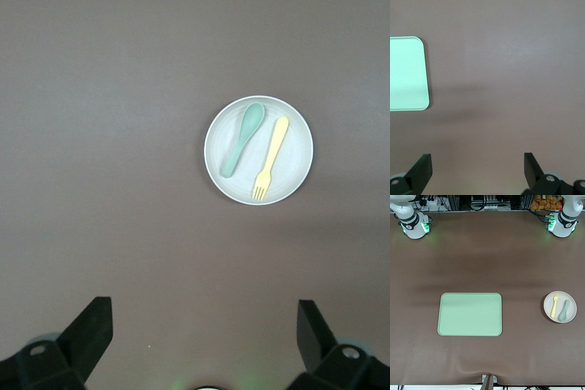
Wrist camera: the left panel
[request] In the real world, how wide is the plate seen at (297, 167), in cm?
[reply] The breadth of the plate seen at (297, 167) is about 20.2 centimeters.
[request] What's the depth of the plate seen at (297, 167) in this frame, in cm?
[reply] The plate seen at (297, 167) lies at roughly 59.8 centimeters from the camera.
